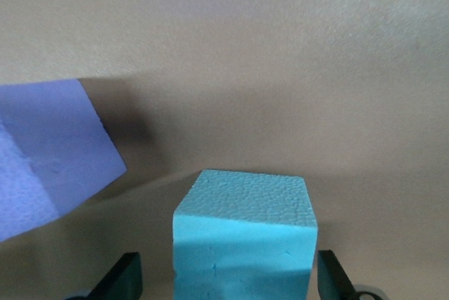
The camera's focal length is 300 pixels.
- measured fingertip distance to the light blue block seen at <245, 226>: 5 cm
